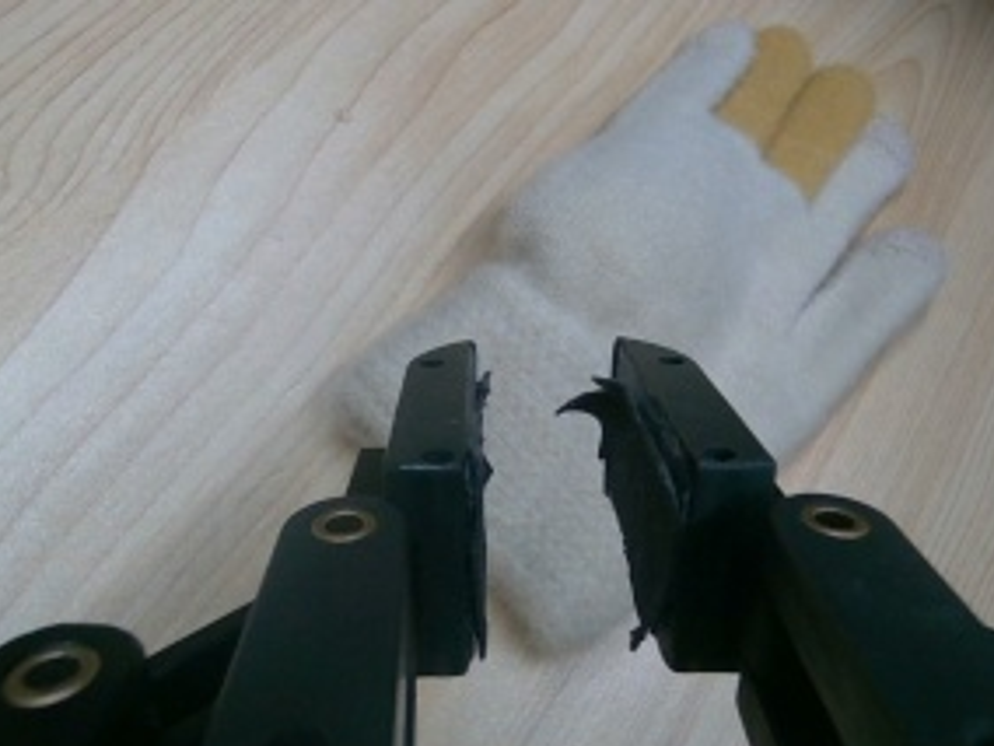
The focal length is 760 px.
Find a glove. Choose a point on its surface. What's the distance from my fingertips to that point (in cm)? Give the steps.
Where the fingertips would meet: pixel (527, 387), depth ≈ 10.8 cm
Glove: pixel (677, 243), depth ≈ 17.0 cm
Ahead = object depth − fingertip depth = 17.0 − 10.8 = 6.2 cm
Right of the fingertips ≈ 3.6 cm
Down from the fingertips ≈ -3.5 cm
Distance = √(ahead² + right² + down²) = √(6.2² + 3.6² + (-3.5)²) = 8.0 cm
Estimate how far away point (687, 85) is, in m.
0.21
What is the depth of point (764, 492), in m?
0.08
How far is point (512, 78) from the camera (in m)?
0.21
